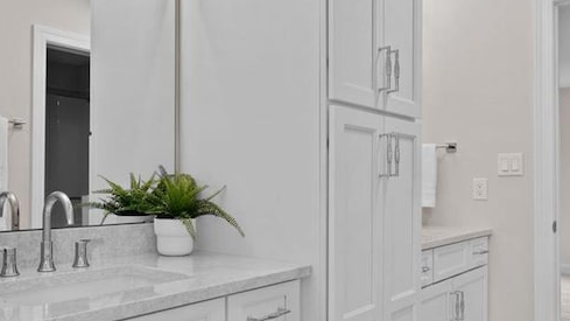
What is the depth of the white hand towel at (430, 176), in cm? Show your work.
Edges: (429, 143), (429, 209)
True span: about 36.6 cm
Span in pixels = 209 - 143 = 66 px
Focal length: about 540 px
Depth = focal length * true span / span in pixels = 540 * 36.6 / 66 = 299.5 cm
